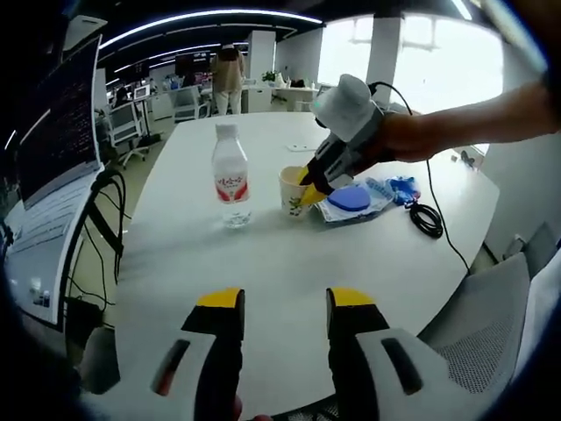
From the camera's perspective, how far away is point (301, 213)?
1.061ft

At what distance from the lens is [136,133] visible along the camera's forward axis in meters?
1.77

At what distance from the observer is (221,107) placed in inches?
92.36

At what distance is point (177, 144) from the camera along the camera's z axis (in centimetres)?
60.0

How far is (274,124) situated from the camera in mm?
812

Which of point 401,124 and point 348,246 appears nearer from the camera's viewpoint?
point 401,124

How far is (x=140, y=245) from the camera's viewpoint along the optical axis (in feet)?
0.84

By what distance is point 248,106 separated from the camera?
275.6cm

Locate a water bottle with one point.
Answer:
(230, 175)

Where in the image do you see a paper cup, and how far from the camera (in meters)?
[294, 189], 0.286 meters

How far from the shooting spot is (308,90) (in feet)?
9.59

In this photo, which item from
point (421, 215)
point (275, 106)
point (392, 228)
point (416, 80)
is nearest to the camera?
point (392, 228)

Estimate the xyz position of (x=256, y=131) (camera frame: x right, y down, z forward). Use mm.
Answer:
(-124, -324, 716)

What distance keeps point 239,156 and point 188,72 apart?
129.27 inches

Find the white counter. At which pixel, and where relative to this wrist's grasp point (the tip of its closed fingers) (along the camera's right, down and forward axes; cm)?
[263,263], offset (-3.1, 3.1, 14.1)

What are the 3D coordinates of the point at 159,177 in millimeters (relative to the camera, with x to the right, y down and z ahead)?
(-349, -87, 421)

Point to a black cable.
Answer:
(427, 219)

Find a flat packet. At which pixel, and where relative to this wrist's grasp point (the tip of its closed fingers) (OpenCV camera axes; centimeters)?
(368,203), offset (18.2, -6.1, 25.0)

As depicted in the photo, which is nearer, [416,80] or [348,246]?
[348,246]

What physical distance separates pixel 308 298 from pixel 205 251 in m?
0.17

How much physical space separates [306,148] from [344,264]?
0.44 meters

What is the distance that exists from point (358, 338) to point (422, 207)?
1.539 feet
